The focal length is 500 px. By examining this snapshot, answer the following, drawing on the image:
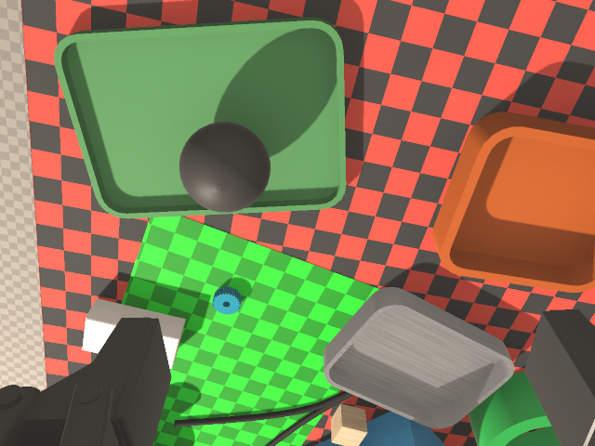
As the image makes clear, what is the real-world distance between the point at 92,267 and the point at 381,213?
230 mm

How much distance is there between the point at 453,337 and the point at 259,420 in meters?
0.20

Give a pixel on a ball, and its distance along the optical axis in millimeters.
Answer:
(224, 166), 291 millimeters

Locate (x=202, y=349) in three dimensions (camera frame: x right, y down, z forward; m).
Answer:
(-0.084, 0.112, 0.445)

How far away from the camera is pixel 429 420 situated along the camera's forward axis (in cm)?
46.3

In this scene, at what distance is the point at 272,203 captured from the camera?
36.1cm

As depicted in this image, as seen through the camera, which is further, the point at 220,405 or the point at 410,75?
the point at 220,405

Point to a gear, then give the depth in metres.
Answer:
(227, 300), 0.404 metres

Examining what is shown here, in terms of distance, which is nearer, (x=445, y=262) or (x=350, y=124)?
(x=350, y=124)

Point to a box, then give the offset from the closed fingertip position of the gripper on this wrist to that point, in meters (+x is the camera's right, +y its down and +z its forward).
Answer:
(112, 313), offset (-0.161, 0.043, 0.286)

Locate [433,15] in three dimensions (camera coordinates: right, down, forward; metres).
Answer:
(0.081, -0.124, 0.299)

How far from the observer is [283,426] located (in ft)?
1.63

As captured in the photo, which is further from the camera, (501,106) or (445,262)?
(445,262)

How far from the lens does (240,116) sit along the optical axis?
0.33 metres

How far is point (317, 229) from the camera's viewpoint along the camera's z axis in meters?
0.38

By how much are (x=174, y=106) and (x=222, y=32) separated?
6.1 centimetres

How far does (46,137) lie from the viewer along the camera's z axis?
345 mm

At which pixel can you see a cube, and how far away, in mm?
(349,426), 461 mm

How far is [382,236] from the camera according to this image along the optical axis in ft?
1.25

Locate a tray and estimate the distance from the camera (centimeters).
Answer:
[545,202], 35.9 centimeters

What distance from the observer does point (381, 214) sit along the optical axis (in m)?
0.37

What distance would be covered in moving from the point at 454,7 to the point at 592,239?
206 millimetres
